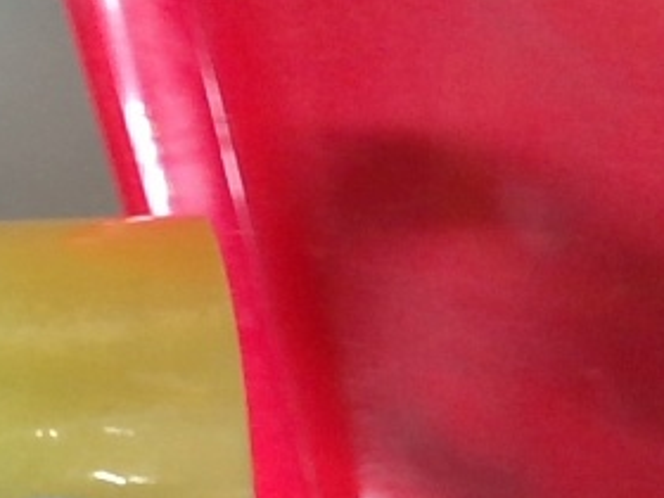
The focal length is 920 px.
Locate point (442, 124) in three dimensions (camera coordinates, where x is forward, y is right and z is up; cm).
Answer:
(22.7, 2.5, 3.0)

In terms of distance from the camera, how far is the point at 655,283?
0.210 metres

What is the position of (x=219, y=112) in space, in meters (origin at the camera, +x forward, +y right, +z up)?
(0.275, -0.034, 0.041)

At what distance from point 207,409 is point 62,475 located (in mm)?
23

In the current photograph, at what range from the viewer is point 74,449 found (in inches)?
5.07

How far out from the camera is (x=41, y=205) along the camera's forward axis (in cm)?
38.3

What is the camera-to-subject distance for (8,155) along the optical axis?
1.257 feet

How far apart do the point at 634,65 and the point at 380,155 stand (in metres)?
0.070

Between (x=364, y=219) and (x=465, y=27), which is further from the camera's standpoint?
(x=364, y=219)

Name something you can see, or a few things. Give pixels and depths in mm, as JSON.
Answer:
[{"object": "tray", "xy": [544, 145], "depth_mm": 212}, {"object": "tape", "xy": [84, 449], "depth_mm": 129}]

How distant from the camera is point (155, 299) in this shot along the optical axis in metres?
0.144

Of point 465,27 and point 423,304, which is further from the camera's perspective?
point 423,304

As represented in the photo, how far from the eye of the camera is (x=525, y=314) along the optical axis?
0.772 ft

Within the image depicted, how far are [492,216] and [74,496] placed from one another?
0.437 ft

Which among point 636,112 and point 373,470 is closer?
point 636,112

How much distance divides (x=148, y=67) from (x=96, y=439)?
15.5 cm

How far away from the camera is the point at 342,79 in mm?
241

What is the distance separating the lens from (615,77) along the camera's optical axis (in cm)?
19.6
